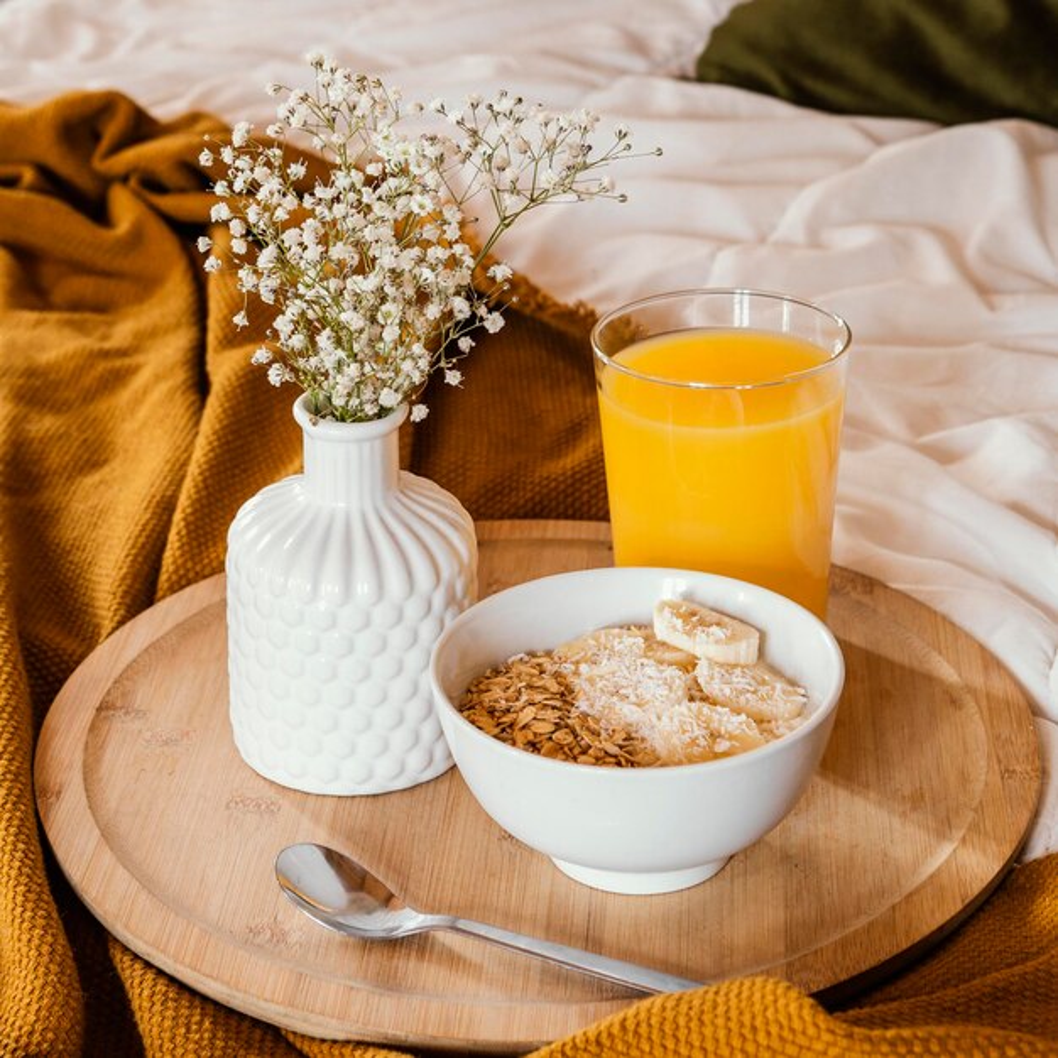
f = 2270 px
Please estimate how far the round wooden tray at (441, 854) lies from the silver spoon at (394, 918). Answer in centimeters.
4.2cm.
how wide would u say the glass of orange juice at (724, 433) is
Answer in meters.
0.087m.
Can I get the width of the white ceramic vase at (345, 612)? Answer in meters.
0.077m.
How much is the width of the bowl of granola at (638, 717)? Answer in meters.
0.123m.
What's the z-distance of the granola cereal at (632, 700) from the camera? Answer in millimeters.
715mm.
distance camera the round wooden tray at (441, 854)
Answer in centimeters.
73.2cm.
